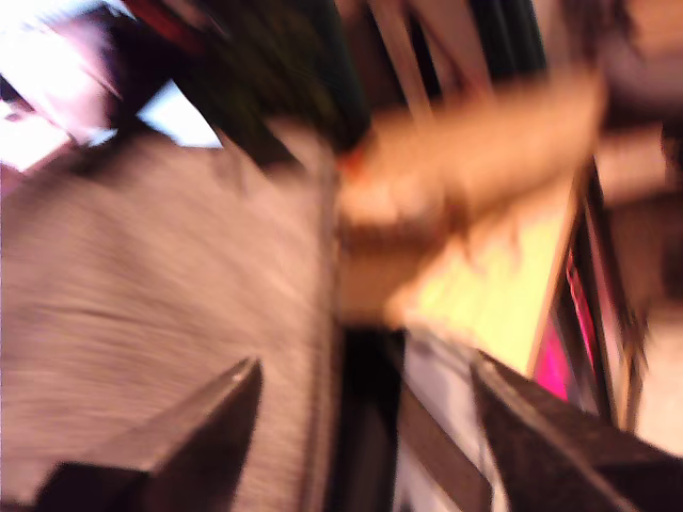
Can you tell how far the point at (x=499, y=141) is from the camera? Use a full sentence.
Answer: The depth of the point at (x=499, y=141) is 26.5 in.
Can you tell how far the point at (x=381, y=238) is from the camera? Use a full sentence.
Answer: The depth of the point at (x=381, y=238) is 24.0 in.
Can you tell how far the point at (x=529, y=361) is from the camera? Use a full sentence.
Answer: The depth of the point at (x=529, y=361) is 15.7 in.
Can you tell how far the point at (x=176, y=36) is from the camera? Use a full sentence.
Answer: The depth of the point at (x=176, y=36) is 9.1 in.
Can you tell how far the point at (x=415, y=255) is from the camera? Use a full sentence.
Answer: The depth of the point at (x=415, y=255) is 22.0 in.
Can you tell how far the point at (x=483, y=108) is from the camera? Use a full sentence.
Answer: The depth of the point at (x=483, y=108) is 30.4 in.
